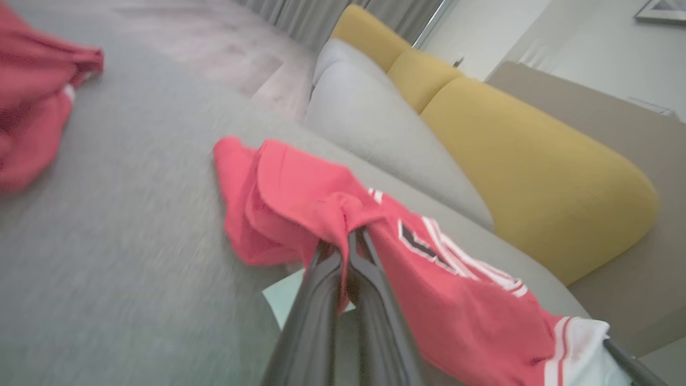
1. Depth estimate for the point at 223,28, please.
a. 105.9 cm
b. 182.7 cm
b.
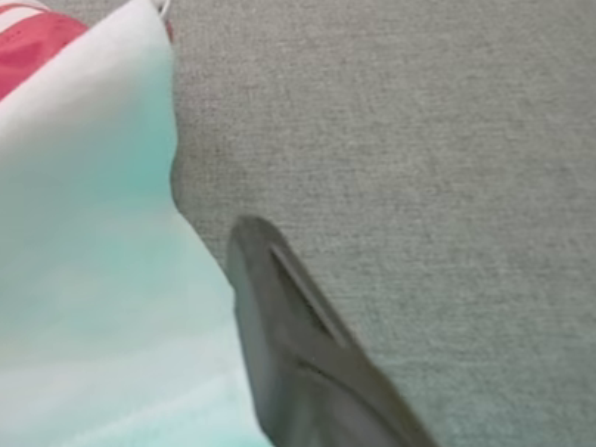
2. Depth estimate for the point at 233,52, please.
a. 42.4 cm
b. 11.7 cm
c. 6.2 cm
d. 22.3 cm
d.
